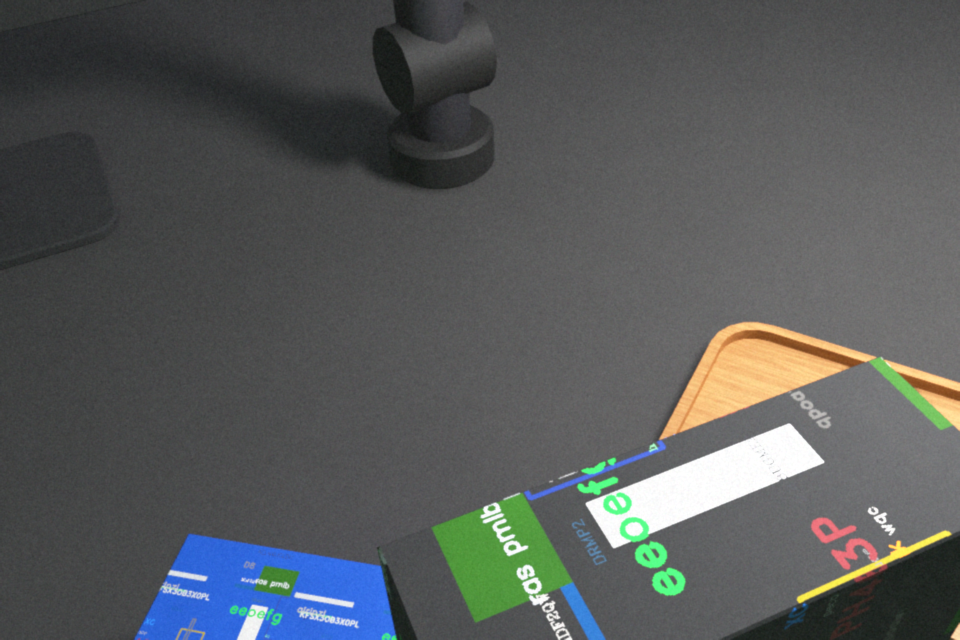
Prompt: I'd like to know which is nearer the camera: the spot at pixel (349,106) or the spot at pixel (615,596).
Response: The spot at pixel (615,596)

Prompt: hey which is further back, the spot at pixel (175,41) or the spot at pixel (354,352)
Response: The spot at pixel (175,41)

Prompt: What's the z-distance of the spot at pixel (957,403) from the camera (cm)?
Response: 56.0 centimeters

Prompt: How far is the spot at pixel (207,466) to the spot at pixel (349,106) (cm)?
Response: 42.0 centimeters

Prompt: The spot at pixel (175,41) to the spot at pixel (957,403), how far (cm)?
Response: 81.4 centimeters

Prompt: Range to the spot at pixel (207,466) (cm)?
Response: 55.3 centimeters

